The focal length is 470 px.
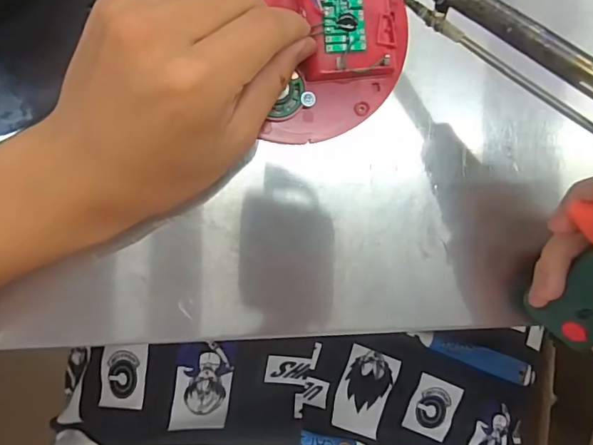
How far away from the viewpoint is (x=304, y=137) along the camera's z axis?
0.25 m

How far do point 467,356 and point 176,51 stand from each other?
1.136ft

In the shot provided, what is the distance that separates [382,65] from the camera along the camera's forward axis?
0.768ft

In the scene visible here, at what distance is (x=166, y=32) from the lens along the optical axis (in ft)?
0.54

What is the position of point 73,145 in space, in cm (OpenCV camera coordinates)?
(-9.0, -3.3, 19.7)

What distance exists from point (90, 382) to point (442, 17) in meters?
0.35

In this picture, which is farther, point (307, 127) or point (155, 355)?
point (155, 355)

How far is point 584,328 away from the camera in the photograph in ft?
0.79

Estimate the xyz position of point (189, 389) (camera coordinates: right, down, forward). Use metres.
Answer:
(-0.078, 0.121, 0.376)

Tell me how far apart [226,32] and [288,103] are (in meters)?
0.07

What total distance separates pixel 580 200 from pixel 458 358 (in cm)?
22.3

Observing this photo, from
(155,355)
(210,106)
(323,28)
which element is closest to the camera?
(210,106)

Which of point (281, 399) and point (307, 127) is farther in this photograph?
point (281, 399)

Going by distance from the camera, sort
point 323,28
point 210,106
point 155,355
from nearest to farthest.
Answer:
point 210,106
point 323,28
point 155,355

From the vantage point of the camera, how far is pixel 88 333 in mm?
295

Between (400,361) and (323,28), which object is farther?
(400,361)

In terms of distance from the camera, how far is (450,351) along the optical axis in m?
0.40

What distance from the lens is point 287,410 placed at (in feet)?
1.25

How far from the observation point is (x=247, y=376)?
38.4 cm

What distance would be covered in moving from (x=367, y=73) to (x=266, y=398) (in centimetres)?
26.3

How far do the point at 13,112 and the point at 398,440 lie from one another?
1.171 feet

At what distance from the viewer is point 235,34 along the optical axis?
0.569 ft

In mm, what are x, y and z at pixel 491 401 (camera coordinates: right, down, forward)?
(167, 149, 415)
